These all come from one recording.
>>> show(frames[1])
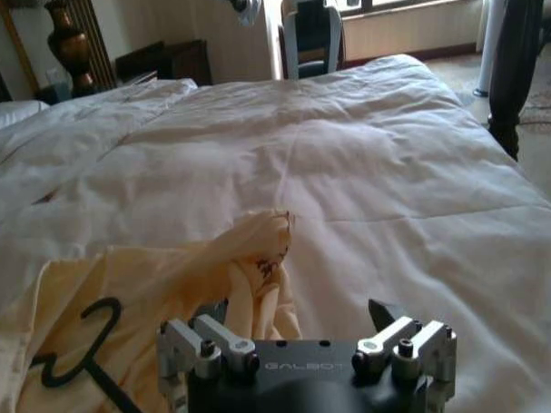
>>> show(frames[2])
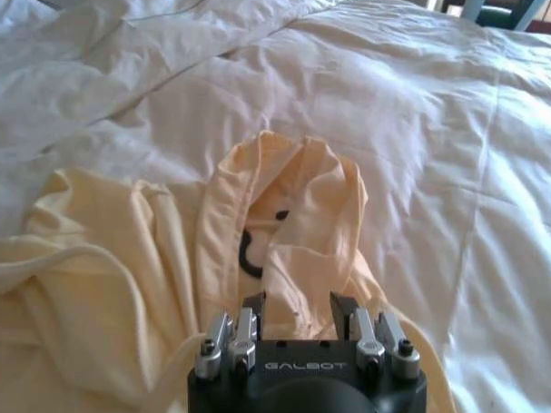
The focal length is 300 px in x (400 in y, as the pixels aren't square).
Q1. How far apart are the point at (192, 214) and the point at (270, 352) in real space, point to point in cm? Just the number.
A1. 29.7

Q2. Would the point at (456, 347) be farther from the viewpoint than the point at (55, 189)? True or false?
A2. False

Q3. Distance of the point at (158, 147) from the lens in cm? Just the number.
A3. 53.4

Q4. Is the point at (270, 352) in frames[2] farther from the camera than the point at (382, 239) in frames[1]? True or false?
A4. False

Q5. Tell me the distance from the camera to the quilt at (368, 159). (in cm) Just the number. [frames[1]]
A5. 58.5

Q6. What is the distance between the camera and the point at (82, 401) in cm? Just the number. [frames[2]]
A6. 26.8

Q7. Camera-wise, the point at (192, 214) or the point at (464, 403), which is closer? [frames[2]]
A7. point at (464, 403)

